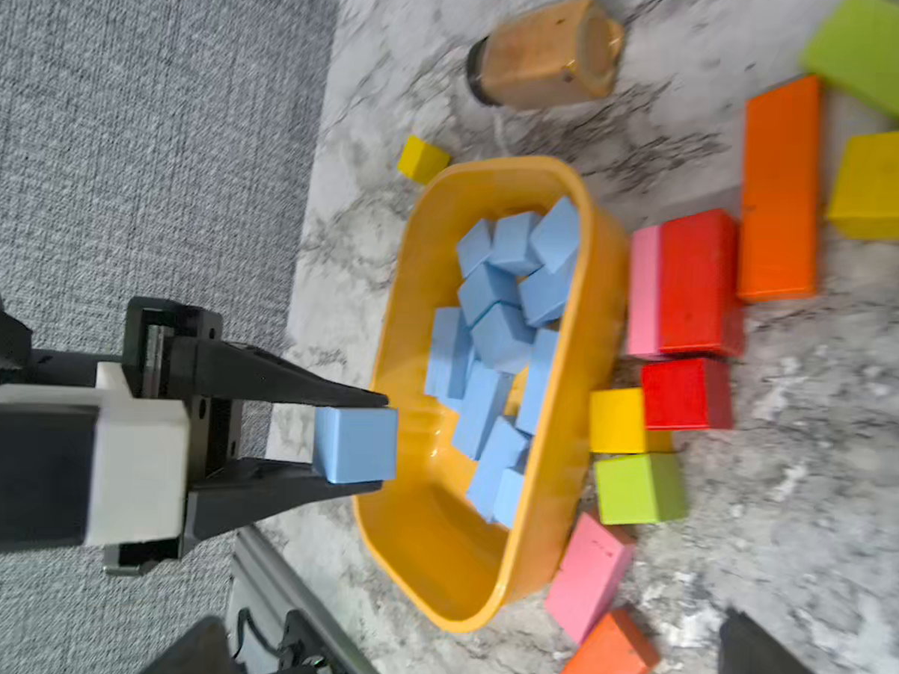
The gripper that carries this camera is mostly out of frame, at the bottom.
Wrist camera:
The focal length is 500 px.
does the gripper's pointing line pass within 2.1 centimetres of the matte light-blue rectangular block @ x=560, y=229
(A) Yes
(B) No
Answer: B
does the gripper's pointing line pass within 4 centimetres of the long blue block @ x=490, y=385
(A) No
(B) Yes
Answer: A
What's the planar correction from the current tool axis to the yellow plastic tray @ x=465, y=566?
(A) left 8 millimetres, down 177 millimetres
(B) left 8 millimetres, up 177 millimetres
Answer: A
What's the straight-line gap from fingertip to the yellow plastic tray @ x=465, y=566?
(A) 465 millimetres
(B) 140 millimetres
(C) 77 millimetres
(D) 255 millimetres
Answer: D
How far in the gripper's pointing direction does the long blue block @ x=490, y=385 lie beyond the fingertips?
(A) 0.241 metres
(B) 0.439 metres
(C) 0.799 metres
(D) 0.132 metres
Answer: A
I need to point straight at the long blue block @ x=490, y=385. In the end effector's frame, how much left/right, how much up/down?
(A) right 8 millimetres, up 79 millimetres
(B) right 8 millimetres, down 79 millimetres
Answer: B
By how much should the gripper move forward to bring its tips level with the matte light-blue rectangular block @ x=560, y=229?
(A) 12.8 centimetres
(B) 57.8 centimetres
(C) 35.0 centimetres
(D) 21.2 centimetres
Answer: D
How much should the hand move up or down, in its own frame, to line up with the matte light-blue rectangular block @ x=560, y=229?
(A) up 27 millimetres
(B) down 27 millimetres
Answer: A
